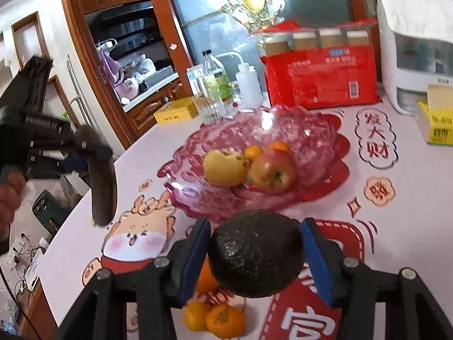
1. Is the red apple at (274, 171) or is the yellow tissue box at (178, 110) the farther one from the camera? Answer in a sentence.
Of the red apple at (274, 171) and the yellow tissue box at (178, 110), the more remote from the camera is the yellow tissue box.
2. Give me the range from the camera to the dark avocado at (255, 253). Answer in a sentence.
The distance from the camera to the dark avocado at (255, 253) is 0.096 m.
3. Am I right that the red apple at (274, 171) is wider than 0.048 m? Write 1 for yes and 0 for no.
1
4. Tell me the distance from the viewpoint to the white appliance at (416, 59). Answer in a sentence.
Along the camera's viewing axis, the white appliance at (416, 59) is 0.295 m out.
